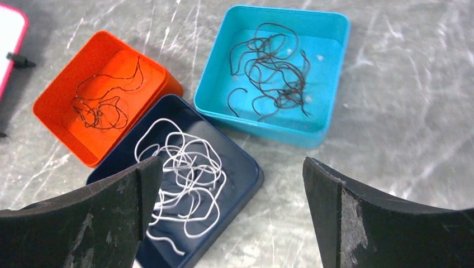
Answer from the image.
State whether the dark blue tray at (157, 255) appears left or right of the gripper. Left, no doubt.
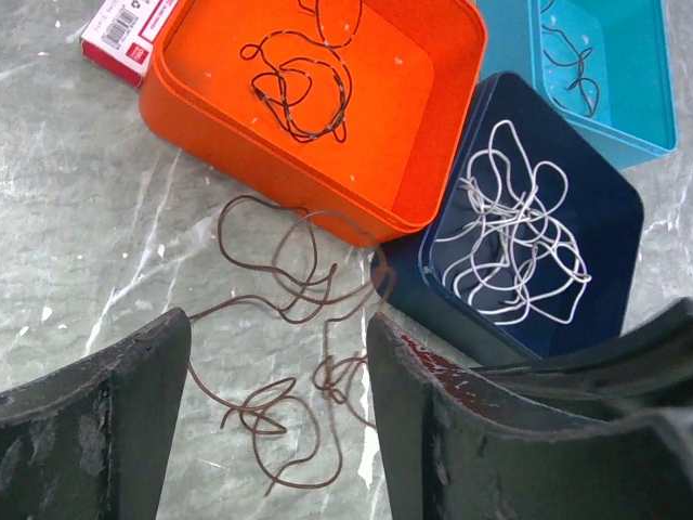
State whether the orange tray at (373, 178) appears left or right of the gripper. Right, no doubt.
